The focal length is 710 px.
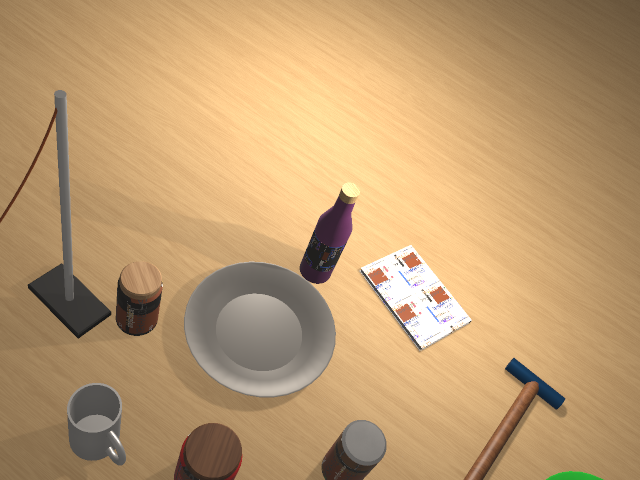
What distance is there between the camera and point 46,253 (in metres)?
1.179

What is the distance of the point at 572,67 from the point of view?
191.5 cm

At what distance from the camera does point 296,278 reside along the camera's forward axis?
1.251 meters

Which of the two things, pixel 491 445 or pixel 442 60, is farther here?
pixel 442 60

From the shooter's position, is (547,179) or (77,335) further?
(547,179)

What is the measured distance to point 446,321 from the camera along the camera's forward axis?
1292 mm

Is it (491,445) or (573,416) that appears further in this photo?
(573,416)

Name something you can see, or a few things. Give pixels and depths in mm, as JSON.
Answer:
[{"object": "bottle", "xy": [330, 237], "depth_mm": 1173}, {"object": "jar", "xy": [209, 454], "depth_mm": 929}]

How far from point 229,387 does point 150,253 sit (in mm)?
290

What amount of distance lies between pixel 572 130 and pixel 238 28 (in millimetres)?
849

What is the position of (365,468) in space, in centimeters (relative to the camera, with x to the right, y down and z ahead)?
(6.3, 31.9, 98.7)

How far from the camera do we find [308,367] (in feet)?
3.809

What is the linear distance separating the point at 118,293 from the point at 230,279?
22.0 centimetres

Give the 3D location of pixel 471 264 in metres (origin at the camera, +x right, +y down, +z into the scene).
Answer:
(0.300, 0.049, 1.404)

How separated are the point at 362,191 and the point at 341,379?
0.428 meters

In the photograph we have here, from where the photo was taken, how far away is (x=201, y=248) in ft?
4.145

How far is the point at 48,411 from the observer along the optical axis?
102.8 cm

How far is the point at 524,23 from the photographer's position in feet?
6.513
